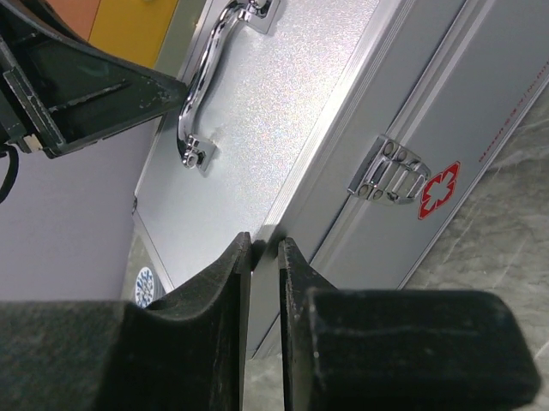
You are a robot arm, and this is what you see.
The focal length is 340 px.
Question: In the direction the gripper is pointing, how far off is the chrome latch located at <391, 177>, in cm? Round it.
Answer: 2

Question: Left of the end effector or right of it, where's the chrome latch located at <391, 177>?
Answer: right

